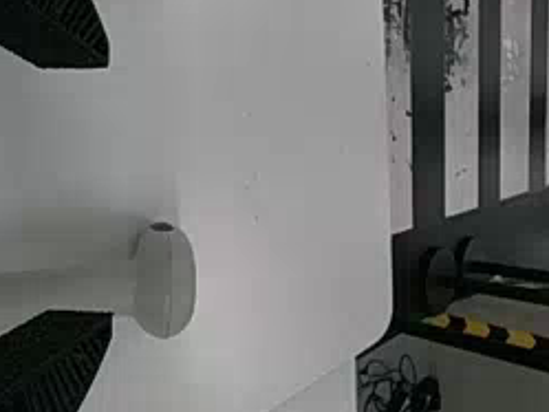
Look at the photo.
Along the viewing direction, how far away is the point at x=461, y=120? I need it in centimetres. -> ~241.0 cm
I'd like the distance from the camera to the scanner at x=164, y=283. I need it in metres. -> ~0.279 m
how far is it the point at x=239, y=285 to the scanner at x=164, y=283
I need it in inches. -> ~5.4 in
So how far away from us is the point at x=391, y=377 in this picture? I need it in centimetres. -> ~206.3 cm
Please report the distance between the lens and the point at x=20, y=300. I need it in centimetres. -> ~28.5 cm
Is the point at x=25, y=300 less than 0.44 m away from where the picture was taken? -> yes
